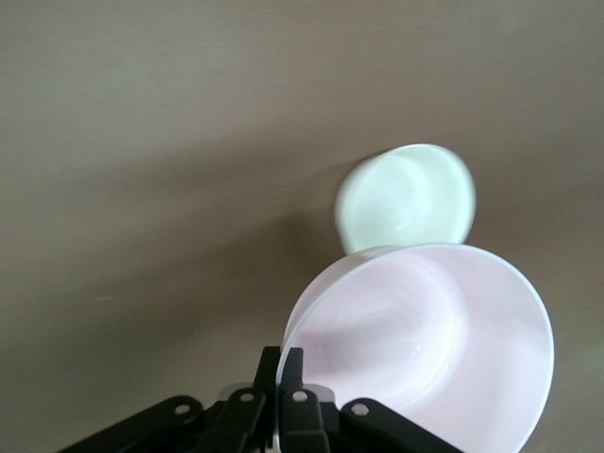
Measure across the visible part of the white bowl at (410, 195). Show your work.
Physical size ≈ 13.1 cm
Opposite edges: (336, 203), (474, 190)
Apparent size = sqrt((474 - 336)^2 + (203 - 190)^2) = 139 px
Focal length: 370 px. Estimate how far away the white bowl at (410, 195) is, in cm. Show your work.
Distance = focal length * physical size / apparent size = 370 * 13.1 / 139 = 34.9 cm
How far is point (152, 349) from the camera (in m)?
0.32
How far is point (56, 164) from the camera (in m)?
0.26
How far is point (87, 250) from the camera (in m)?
0.28
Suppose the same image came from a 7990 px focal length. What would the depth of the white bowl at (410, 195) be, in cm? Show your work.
Distance = focal length * physical size / apparent size = 7990 * 13.1 / 139 = 753.0 cm
